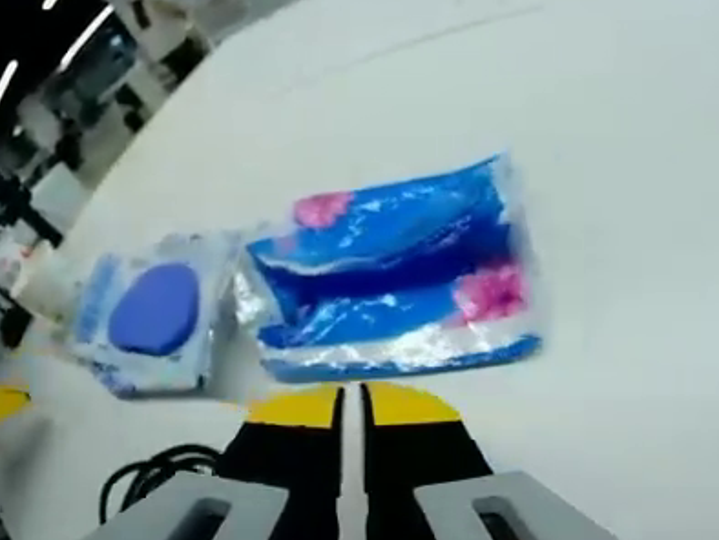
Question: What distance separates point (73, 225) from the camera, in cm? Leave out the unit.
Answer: 56.1

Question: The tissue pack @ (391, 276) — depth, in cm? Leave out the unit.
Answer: 16.6

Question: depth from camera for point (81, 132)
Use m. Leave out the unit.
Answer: 3.509

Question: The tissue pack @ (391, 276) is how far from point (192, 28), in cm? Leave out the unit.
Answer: 332.4

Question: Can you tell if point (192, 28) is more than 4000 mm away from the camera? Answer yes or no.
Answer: No.

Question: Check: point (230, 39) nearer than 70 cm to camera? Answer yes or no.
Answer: No.

